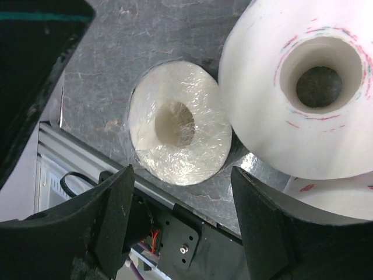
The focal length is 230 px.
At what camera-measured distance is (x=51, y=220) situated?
7.0 cm

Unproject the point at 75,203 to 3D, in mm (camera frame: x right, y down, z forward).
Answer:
(-43, 25, 88)

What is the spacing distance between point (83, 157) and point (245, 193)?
0.376 m

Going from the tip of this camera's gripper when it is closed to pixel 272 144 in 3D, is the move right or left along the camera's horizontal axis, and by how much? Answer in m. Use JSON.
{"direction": "right", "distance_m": 0.053}

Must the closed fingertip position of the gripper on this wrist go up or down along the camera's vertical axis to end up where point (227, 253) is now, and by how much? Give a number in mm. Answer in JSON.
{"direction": "down", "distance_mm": 122}

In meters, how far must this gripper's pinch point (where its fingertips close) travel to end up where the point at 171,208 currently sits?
0.196

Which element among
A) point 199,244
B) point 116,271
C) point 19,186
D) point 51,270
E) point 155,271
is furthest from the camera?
point 19,186

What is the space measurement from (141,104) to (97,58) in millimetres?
228

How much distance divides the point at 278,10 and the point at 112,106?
0.294m

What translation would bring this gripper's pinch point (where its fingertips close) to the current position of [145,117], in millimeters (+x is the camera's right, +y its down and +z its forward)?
(-32, -40, 46)

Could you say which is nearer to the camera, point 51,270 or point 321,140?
point 51,270

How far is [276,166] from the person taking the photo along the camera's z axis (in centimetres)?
13.4

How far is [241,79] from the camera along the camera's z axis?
137 mm

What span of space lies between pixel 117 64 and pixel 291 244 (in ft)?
1.122

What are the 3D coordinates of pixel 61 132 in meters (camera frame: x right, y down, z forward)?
(-0.248, -0.016, 0.452)

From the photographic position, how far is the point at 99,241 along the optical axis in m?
0.090

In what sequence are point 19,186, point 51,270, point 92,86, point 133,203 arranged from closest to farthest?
1. point 51,270
2. point 133,203
3. point 92,86
4. point 19,186

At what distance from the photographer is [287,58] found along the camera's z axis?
0.123m

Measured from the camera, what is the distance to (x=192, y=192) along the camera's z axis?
307mm

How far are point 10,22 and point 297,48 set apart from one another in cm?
12.7

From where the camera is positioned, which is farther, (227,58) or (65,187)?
(65,187)

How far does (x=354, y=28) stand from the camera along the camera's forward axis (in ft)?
0.351

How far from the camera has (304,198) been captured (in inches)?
5.13

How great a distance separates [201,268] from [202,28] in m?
0.309

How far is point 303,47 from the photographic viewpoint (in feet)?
0.395

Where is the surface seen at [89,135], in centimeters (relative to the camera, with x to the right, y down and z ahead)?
(-17.0, -0.9, 40.4)

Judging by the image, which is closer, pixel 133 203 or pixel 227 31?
pixel 227 31
